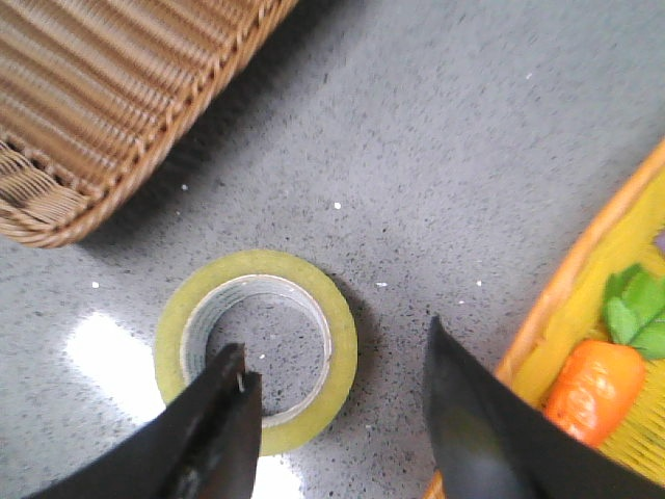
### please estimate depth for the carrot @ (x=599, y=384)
About 28.2 centimetres

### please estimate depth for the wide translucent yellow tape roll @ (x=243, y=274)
About 28.9 centimetres

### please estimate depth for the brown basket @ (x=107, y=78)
About 35.3 centimetres

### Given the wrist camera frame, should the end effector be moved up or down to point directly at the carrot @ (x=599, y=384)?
Down

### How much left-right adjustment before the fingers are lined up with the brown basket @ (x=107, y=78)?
15.7 centimetres left

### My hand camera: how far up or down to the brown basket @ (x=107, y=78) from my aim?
4.9 centimetres up

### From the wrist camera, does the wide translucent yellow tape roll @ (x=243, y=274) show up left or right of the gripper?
Left

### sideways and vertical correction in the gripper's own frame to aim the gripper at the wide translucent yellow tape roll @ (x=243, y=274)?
5.3 centimetres left; 5.0 centimetres down

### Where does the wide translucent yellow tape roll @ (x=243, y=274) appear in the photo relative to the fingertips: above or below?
Above

